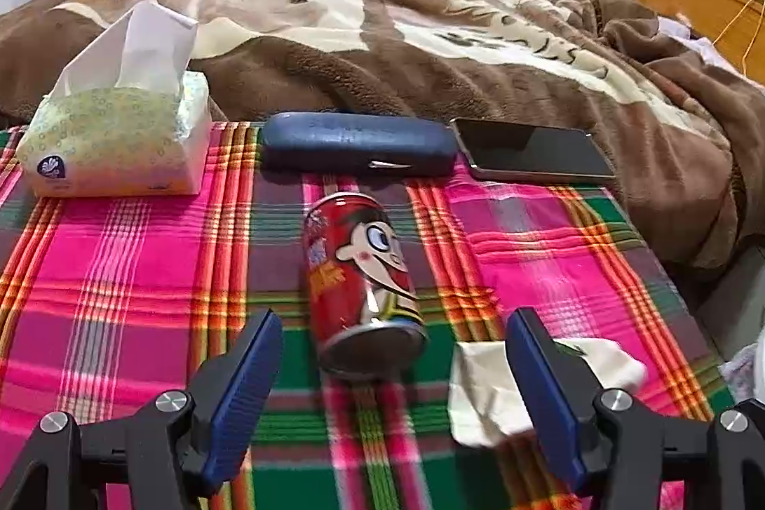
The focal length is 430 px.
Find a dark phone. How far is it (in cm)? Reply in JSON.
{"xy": [532, 149], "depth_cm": 37.4}
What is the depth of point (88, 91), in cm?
22.8
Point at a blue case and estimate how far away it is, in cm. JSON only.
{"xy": [357, 142], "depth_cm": 30.7}
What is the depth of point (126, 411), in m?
0.15
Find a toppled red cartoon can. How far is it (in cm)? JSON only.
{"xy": [360, 278], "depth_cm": 18.4}
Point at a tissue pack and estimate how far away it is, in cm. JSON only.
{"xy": [115, 138], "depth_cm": 23.0}
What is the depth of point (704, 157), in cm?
65.9
